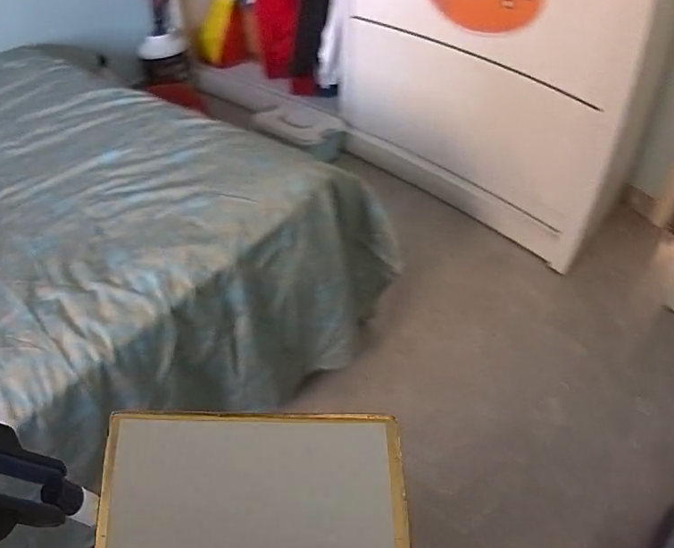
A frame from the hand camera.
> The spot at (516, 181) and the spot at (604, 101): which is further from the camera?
The spot at (516, 181)
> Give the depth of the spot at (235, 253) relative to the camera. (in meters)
0.84 metres
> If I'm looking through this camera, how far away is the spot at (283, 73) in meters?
1.97 metres
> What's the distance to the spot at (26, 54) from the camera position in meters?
1.52 metres
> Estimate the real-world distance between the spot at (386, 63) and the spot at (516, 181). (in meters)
0.50 metres
